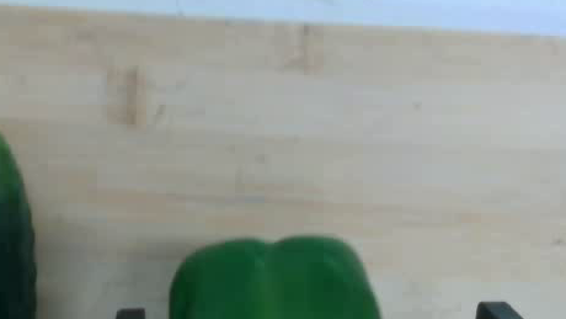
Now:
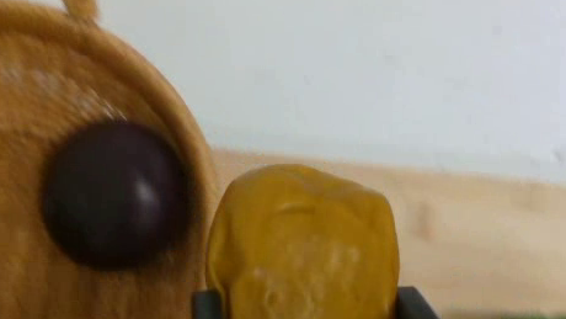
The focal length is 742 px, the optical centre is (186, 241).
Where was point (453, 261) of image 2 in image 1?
[171, 159]
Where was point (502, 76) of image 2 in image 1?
out of view
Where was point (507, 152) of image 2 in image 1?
out of view
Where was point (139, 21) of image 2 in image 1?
out of view
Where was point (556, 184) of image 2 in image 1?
[346, 30]
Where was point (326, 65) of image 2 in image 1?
out of view
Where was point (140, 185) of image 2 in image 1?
out of view
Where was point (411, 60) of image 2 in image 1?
out of view
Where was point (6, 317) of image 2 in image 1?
out of view
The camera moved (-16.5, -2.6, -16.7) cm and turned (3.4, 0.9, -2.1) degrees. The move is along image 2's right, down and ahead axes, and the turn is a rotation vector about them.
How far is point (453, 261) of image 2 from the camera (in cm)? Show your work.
Match in image 1: (171, 159)
Lens distortion: small
Corrected for the turn = (171, 159) rotated by (-3.4, -0.9, 2.1) degrees = (162, 203)
Parallax in x = 162 - 453 = -291 px
Pixels from centre = 162 - 186 = -24 px
Depth = (focal length × move right - pixels from centre × move ahead) / parallax = (742 × (-16.5) - (-24) × (-16.7)) / (-291) = (-12243 - 400.8) / (-291) = -12643.8 / (-291) = 43.4 cm
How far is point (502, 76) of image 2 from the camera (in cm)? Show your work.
Match in image 1: out of view, so can't triangulate
Depth by eye ≈ 48.5 cm
